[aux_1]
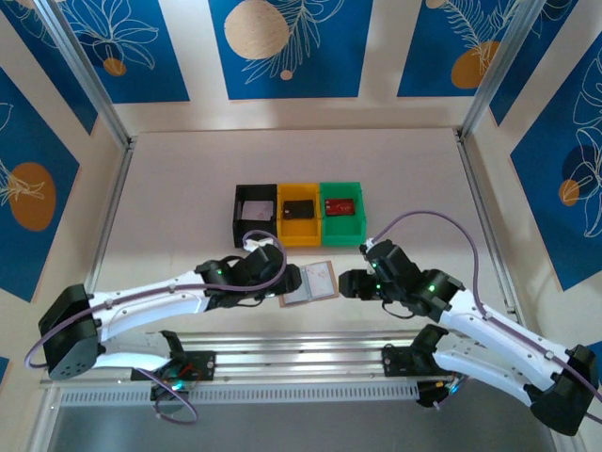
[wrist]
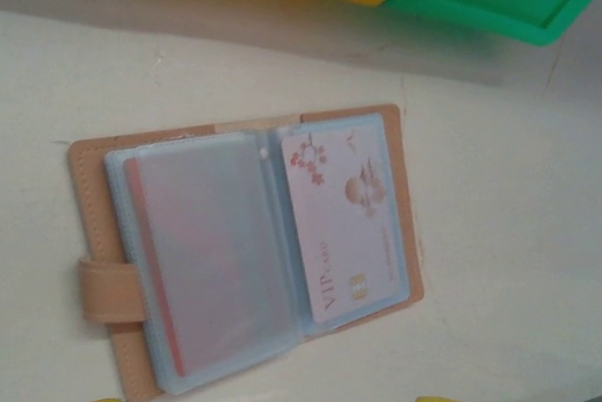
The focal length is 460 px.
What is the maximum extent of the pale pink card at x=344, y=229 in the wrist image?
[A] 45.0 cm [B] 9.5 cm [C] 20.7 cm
B
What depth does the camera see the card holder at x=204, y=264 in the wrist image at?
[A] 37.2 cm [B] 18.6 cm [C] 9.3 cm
B
